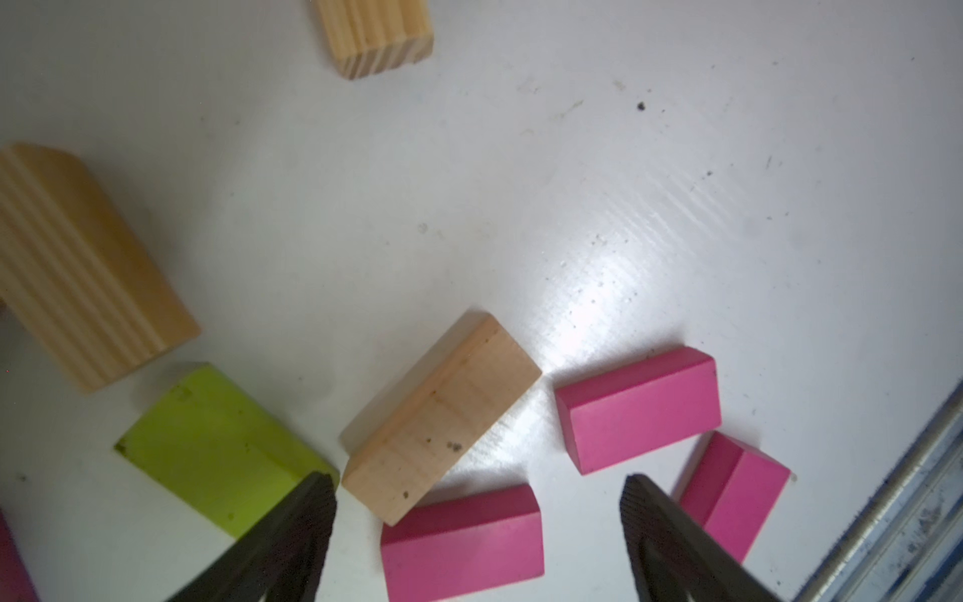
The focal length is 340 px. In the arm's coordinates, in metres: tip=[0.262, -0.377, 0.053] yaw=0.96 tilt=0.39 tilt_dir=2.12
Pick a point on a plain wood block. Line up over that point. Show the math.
Plain wood block: at (483, 377)
Spot straight below the gripper: (470, 448)
Gap right in the image ≈ 0.004 m
Gap up in the image ≈ 0.024 m
Image right, in the arm's axes = (cos(yaw), sin(yaw)) = (cos(0.96), sin(0.96)) = (0.574, 0.819)
Image up, in the arm's axes = (-sin(yaw), cos(yaw)) = (-0.819, 0.574)
Move = gap right × image right + gap up × image up = 0.004 × (0.574, 0.819) + 0.024 × (-0.819, 0.574) = (-0.017, 0.017) m
Target = tip + move = (0.262, -0.377) + (-0.017, 0.017) = (0.245, -0.360) m
Length of the move = √((-0.017)² + 0.017²) = 0.024 m
Lined up already (within 0.02 m)? 0.024 ≥ 0.02, so no
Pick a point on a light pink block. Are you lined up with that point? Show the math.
Light pink block: at (463, 546)
Spot straight below the gripper: (470, 448)
Gap right in the image ≈ -0.003 m
Gap up in the image ≈ -0.035 m
Image right, in the arm's axes = (cos(yaw), sin(yaw)) = (cos(0.96), sin(0.96)) = (0.574, 0.819)
Image up, in the arm's axes = (-sin(yaw), cos(yaw)) = (-0.819, 0.574)
Move = gap right × image right + gap up × image up = -0.003 × (0.574, 0.819) + (-0.035) × (-0.819, 0.574) = (0.027, -0.023) m
Target = tip + move = (0.262, -0.377) + (0.027, -0.023) = (0.289, -0.400) m
Length of the move = √(0.027² + (-0.023)²) = 0.035 m
Lined up (within 0.02 m)? 0.035 ≥ 0.02, so no
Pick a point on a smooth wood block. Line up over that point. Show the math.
Smooth wood block: at (85, 289)
Spot straight below the gripper: (470, 448)
Gap right in the image ≈ -0.106 m
Gap up in the image ≈ 0.053 m
Image right, in the arm's axes = (cos(yaw), sin(yaw)) = (cos(0.96), sin(0.96)) = (0.574, 0.819)
Image up, in the arm's axes = (-sin(yaw), cos(yaw)) = (-0.819, 0.574)
Move = gap right × image right + gap up × image up = -0.106 × (0.574, 0.819) + 0.053 × (-0.819, 0.574) = (-0.104, -0.056) m
Target = tip + move = (0.262, -0.377) + (-0.104, -0.056) = (0.158, -0.433) m
Length of the move = √((-0.104)² + (-0.056)²) = 0.118 m
Lined up already (within 0.02 m)? 0.118 ≥ 0.02, so no
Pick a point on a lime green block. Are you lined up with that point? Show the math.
Lime green block: at (205, 442)
Spot straight below the gripper: (470, 448)
Gap right in the image ≈ -0.083 m
Gap up in the image ≈ 0.008 m
Image right, in the arm's axes = (cos(yaw), sin(yaw)) = (cos(0.96), sin(0.96)) = (0.574, 0.819)
Image up, in the arm's axes = (-sin(yaw), cos(yaw)) = (-0.819, 0.574)
Move = gap right × image right + gap up × image up = -0.083 × (0.574, 0.819) + 0.008 × (-0.819, 0.574) = (-0.054, -0.063) m
Target = tip + move = (0.262, -0.377) + (-0.054, -0.063) = (0.208, -0.440) m
Length of the move = √((-0.054)² + (-0.063)²) = 0.083 m
Lined up (within 0.02 m)? 0.083 ≥ 0.02, so no
